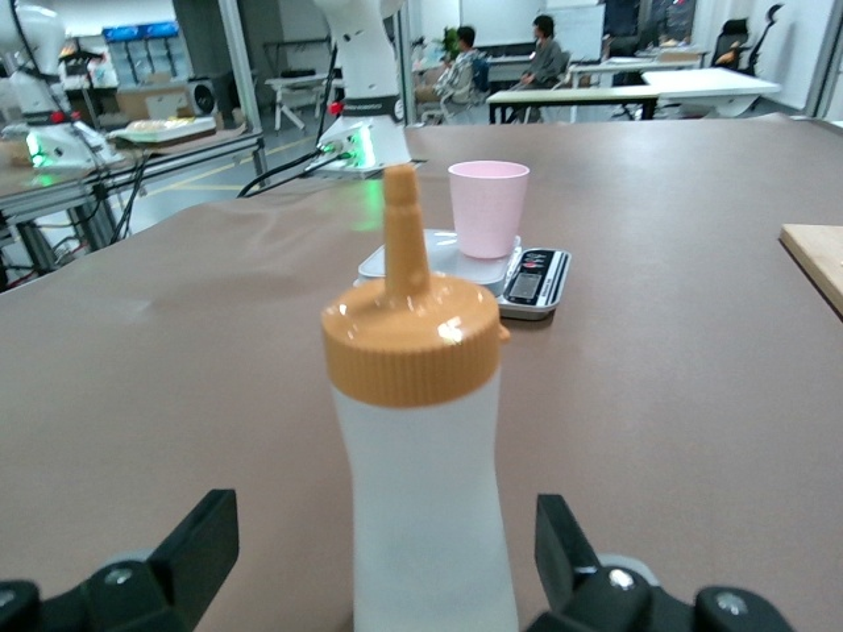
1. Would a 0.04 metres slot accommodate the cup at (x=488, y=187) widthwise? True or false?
False.
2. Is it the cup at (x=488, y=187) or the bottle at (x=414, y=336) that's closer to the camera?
The bottle.
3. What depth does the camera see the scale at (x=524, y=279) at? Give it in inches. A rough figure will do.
20 inches.
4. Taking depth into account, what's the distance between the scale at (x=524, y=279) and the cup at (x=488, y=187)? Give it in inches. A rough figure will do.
4 inches.
